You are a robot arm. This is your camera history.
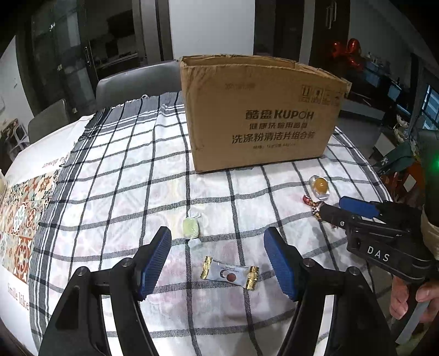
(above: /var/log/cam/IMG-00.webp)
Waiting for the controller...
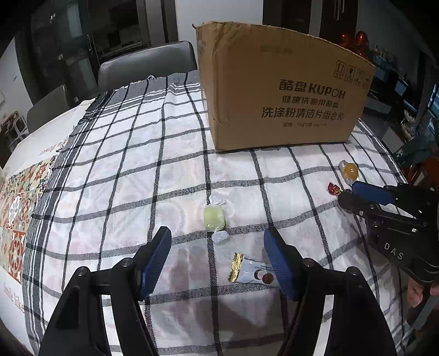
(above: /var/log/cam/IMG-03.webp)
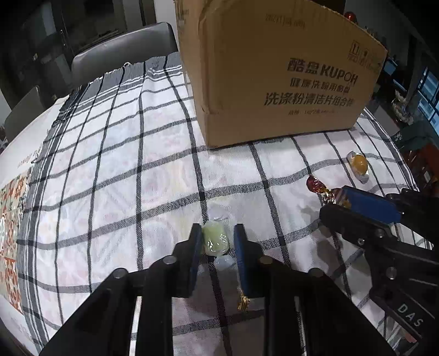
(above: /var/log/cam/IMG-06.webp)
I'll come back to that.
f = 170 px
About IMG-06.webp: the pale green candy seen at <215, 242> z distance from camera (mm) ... 123
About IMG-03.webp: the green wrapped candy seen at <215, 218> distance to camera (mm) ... 154
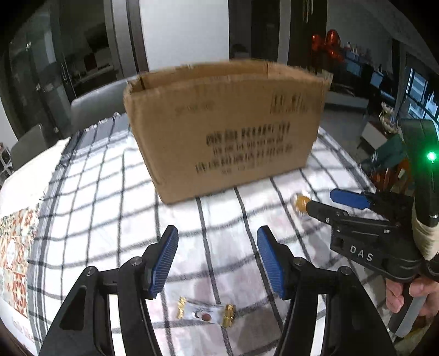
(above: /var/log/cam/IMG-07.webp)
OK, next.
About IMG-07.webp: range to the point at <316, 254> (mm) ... 175
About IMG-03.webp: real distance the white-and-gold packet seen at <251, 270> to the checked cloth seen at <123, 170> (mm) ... 197
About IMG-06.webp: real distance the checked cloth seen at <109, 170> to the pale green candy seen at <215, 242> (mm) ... 142
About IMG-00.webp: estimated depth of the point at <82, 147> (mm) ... 330
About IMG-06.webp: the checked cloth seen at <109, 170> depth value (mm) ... 164
